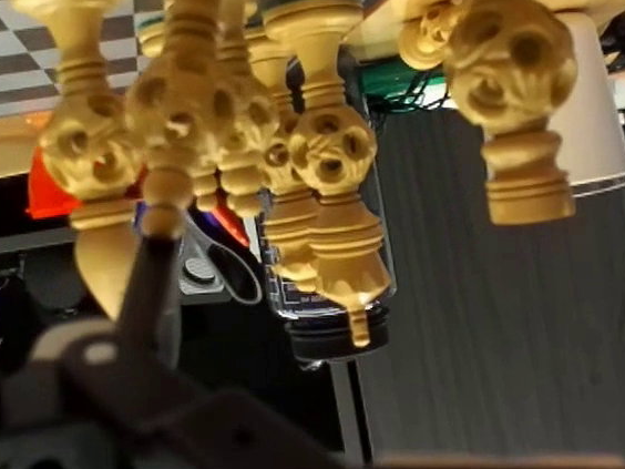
Between the surface at (408, 203) and the surface at (505, 128), which is further from where the shot was taken? surface at (408, 203)
I'd like the distance from the camera to the surface at (338, 166). In centimeters, please. 28.6
Tell me how far into the scene the surface at (168, 207) sits, measured from the camera. In centimeters, please. 15.4
I'd like the distance from the camera to the surface at (596, 334). In centimeters, please. 110.6
Of the surface at (416, 357) and the surface at (521, 112), which lies nearer to the camera? surface at (521, 112)
